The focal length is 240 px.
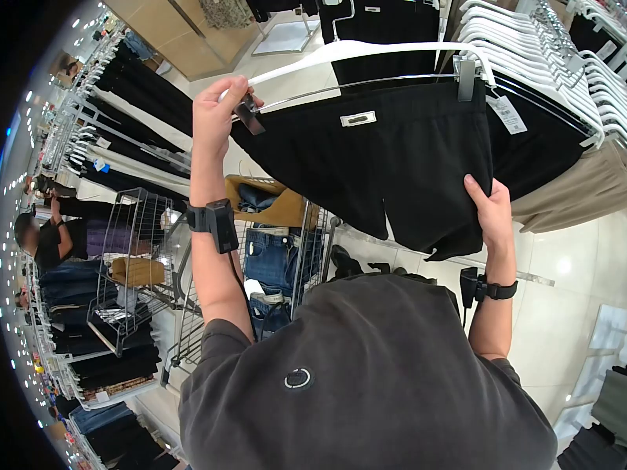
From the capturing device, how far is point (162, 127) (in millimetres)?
1263

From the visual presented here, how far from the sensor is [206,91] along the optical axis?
0.802 ft

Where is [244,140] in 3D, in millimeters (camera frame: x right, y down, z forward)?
(-103, -133, 317)

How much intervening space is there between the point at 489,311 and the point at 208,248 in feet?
1.469

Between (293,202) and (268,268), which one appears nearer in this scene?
(293,202)

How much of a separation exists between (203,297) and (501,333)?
0.482 m

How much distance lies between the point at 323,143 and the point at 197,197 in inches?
7.58

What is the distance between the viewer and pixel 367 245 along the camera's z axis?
1.425 metres

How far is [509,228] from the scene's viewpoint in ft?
0.863

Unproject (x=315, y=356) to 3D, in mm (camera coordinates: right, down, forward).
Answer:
(-2, 129, 234)

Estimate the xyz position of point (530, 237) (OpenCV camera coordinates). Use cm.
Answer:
(150.8, 0.3, 117.5)

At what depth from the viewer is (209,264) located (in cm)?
31.8

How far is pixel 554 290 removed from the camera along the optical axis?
3.620ft

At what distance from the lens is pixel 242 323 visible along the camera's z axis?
0.328 m

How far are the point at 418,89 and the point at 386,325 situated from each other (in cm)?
29.6

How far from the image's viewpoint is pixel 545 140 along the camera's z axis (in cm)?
34.1

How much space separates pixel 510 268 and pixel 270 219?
0.642 m

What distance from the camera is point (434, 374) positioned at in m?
0.181

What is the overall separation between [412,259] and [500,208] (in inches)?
47.79
